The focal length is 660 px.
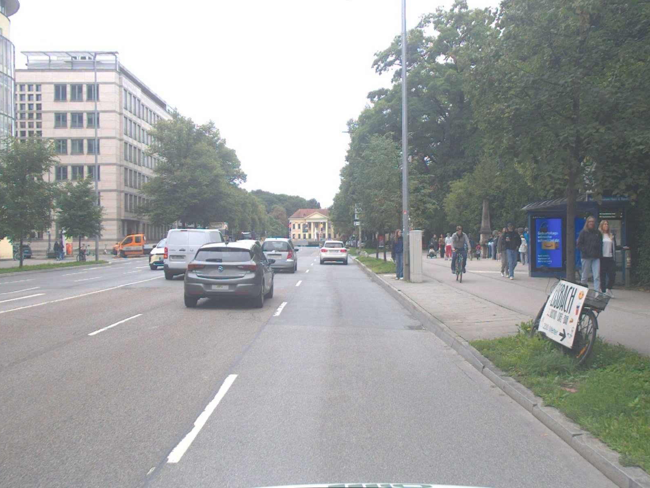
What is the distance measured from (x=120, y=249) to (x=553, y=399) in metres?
65.3

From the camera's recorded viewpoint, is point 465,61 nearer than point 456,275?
Yes

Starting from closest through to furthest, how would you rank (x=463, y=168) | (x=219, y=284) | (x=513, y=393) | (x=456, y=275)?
(x=513, y=393) < (x=219, y=284) < (x=456, y=275) < (x=463, y=168)

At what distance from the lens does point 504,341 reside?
29.2 feet

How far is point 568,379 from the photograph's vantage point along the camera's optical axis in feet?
22.5

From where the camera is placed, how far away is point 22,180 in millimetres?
35573

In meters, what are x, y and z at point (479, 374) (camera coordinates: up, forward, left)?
(-1.48, 7.75, -1.84)

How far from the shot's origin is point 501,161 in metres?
8.02

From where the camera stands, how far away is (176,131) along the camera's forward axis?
80.0m

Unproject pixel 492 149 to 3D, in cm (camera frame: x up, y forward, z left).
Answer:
(108, 785, -202)

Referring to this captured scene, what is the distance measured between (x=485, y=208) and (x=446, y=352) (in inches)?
1583

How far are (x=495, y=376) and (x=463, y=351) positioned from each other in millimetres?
1753

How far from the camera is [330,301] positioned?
53.7ft

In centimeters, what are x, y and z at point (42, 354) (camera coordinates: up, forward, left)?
(-136, 859, 365)

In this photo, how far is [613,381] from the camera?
594cm

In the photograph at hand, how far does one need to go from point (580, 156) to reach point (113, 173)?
255 ft

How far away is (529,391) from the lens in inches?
254

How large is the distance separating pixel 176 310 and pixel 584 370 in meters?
8.86

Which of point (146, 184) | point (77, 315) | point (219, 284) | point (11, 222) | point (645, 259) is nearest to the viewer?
point (77, 315)

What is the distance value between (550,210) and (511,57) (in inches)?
654

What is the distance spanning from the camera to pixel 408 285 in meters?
19.4

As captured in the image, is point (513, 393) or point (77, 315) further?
point (77, 315)

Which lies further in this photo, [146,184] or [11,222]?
[146,184]
